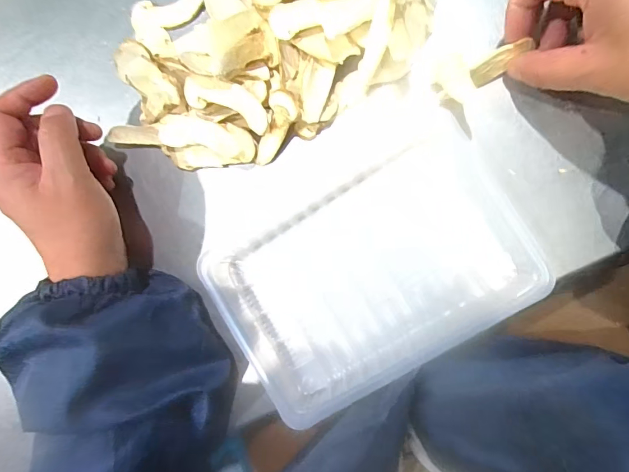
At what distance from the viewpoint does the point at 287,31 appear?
273 mm

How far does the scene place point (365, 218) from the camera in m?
0.299

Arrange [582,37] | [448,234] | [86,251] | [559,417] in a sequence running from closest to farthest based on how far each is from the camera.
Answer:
[559,417] < [582,37] < [86,251] < [448,234]

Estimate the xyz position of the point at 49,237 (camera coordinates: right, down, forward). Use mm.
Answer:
(-172, 1, 261)

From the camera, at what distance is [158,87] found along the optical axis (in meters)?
0.292

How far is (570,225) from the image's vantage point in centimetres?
27.7

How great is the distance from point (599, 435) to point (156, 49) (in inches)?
13.96

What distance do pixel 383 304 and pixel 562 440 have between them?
5.60 inches

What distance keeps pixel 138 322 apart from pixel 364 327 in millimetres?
155

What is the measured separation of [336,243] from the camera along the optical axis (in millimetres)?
302

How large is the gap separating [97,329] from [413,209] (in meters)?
0.223

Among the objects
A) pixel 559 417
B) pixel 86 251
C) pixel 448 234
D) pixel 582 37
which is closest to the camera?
pixel 559 417

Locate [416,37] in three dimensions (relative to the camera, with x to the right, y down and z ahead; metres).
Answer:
(0.073, -0.142, 0.288)

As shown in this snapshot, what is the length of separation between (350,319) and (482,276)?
0.327 feet

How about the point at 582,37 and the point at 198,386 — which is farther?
the point at 198,386

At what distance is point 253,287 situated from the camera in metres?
0.312

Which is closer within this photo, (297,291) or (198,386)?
(198,386)

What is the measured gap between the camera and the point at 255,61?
11.35 inches

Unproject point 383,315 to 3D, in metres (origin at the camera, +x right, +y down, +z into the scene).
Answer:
(0.051, 0.058, 0.296)

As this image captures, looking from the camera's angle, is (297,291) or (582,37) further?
(297,291)

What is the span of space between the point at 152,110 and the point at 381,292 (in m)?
0.223

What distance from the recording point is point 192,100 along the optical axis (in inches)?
11.27

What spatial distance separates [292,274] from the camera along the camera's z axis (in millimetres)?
308
